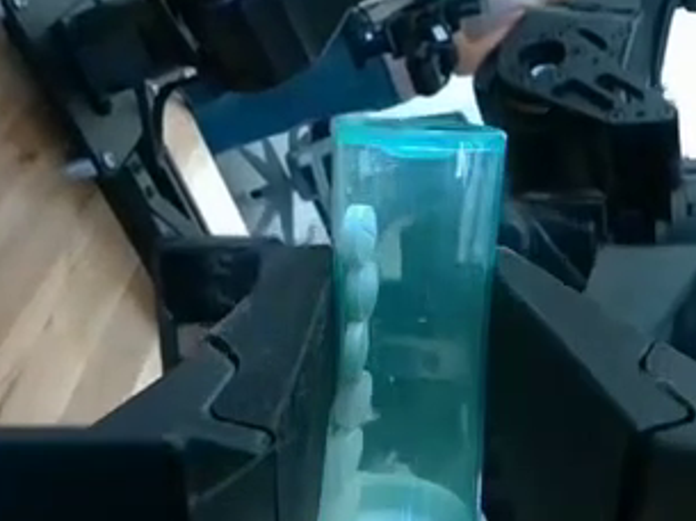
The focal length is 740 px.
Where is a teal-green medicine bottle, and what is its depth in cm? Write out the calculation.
Location: (418, 167)
Edge pixels: (341, 337), (485, 343)
Size in the image = √((485 - 341)² + (343 - 337)²) = 144 px
Physical size ≈ 1.8 cm
Distance = focal length · physical size / size in the image = 740 · 1.8 / 144 = 9.2 cm
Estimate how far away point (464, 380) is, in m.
0.090
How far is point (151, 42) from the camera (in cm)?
44.0
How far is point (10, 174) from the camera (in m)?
0.399
